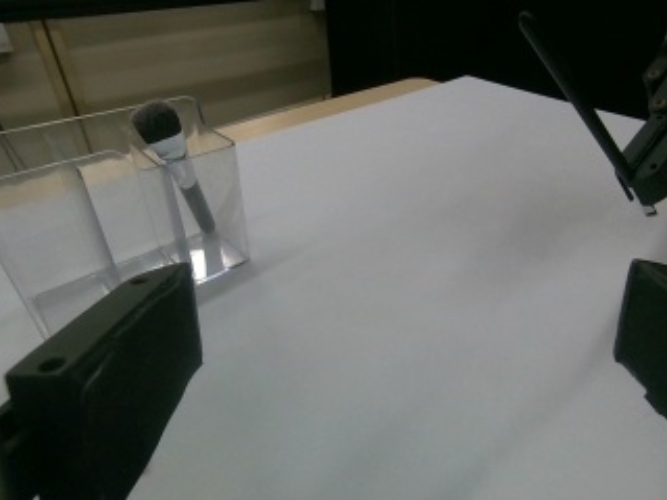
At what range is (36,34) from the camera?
1227 millimetres

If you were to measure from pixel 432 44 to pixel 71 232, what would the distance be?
53.88 inches

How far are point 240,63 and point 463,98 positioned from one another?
1.271m

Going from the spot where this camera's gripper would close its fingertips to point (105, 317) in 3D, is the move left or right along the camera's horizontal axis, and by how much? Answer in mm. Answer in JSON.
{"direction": "left", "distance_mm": 52}

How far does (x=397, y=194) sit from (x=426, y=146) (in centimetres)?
11.5

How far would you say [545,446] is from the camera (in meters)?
0.200

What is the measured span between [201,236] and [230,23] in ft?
5.018

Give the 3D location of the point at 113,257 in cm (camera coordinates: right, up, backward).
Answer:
(-11.8, -0.4, -25.1)

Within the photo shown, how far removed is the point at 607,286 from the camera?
0.950 ft

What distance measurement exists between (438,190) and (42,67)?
51.41 inches

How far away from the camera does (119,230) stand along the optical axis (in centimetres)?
24.7

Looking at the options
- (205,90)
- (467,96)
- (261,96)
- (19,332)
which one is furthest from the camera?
(261,96)

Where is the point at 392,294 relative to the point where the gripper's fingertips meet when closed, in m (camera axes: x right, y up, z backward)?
(0.021, -0.021, -0.175)

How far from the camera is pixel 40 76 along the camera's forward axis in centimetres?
126.8

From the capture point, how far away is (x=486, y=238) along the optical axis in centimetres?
33.7

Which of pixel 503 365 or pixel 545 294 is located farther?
pixel 545 294

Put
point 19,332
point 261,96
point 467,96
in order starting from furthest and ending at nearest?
point 261,96
point 467,96
point 19,332

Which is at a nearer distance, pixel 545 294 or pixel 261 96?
pixel 545 294

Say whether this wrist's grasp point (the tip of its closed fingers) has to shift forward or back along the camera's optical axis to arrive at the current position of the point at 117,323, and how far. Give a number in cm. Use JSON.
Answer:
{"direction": "back", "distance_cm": 4.3}

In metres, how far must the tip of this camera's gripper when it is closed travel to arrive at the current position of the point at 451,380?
0.141

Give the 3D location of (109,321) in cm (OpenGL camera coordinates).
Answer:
(-3.4, -1.1, -7.0)

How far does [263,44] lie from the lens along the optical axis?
5.562ft

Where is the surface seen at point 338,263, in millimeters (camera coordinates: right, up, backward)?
(4, -9, -315)

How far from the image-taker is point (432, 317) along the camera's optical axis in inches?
10.63

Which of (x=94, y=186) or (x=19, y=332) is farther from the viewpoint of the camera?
(x=19, y=332)

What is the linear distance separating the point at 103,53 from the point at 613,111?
1384 millimetres

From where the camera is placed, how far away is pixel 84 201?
0.228 metres
